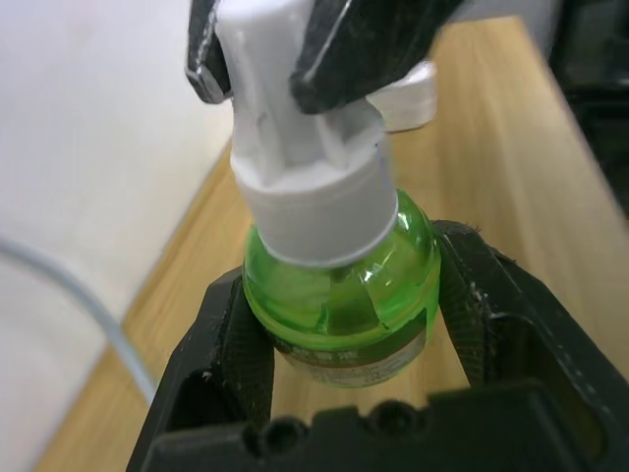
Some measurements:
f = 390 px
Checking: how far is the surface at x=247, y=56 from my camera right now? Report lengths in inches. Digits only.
2.3
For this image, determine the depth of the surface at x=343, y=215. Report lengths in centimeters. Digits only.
6.2
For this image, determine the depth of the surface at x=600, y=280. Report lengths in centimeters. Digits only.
21.6
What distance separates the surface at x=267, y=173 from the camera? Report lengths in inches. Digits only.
2.4
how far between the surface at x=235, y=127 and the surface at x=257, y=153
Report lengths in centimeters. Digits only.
0.6
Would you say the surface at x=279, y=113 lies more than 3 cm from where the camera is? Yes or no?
yes
